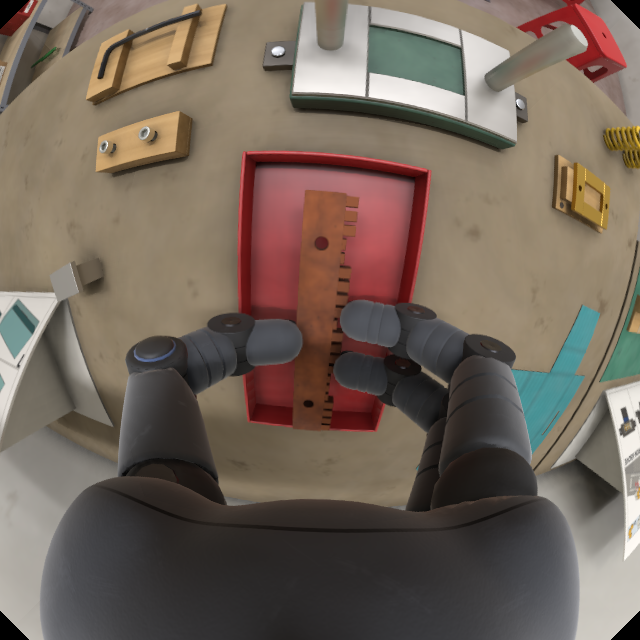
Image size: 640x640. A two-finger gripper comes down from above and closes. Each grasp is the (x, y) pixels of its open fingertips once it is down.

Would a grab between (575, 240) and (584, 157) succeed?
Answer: Yes

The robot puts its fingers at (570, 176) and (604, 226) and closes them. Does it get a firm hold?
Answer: No

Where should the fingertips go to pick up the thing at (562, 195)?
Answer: [[579, 233], [584, 164]]

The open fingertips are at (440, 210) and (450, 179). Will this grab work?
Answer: No

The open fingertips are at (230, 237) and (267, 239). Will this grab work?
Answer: Yes

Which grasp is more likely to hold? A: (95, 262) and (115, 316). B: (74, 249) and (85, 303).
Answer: B

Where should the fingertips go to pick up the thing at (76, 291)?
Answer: [[79, 249], [93, 298]]

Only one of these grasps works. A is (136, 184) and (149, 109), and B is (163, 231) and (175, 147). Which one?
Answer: A

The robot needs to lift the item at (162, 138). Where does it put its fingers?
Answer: [[140, 178], [146, 113]]

